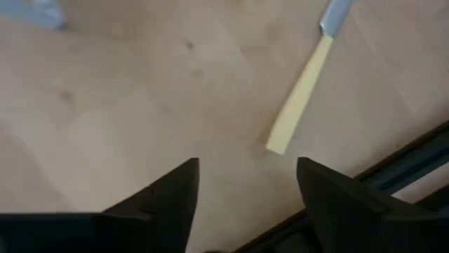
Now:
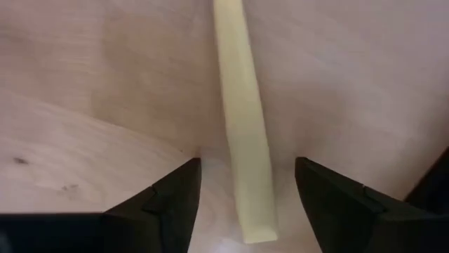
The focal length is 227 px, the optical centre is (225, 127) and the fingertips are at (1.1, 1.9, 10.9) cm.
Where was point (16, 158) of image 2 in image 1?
[189, 42]
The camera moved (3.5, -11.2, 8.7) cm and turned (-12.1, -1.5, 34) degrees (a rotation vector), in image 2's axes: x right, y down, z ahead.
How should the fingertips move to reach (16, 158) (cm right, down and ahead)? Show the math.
In image 1: (189, 42)
Lens distortion: small
Without the rotation = (189, 42) rotated by (12.1, 1.5, -34) degrees = (132, 23)
Parallax in y = 23 - 158 = -135 px
Pixels from centre = 23 - 127 = -104 px
Depth = (focal length · move down - pixels from centre · move ahead) / parallax = (227 · (-11.2) - (-104) · 8.7) / (-135) = (-2542.4 - (-904.8)) / (-135) = -1637.6 / (-135) = 12.1 cm
Right of the camera ≈ -11.3 cm
Down from the camera ≈ 1.7 cm
Offset = (right, down, depth) - fingertips = (-11.3, 1.7, 12.1) - (1.1, 1.9, 10.9) = (-12.4, -0.2, 1.2) cm
Between the fingers? no
